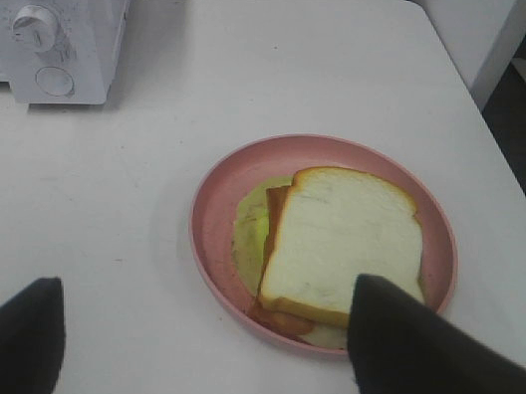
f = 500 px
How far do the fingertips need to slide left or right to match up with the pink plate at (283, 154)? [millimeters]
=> 79 millimeters to the right
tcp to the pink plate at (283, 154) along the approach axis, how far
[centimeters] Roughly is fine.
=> 34 centimeters
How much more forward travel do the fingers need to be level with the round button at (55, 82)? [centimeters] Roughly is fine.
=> 40 centimeters
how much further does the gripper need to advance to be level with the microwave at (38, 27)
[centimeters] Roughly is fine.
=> 35 centimeters
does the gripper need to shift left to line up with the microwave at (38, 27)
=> Yes
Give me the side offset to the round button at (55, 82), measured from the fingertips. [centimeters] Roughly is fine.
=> 14 centimeters to the left
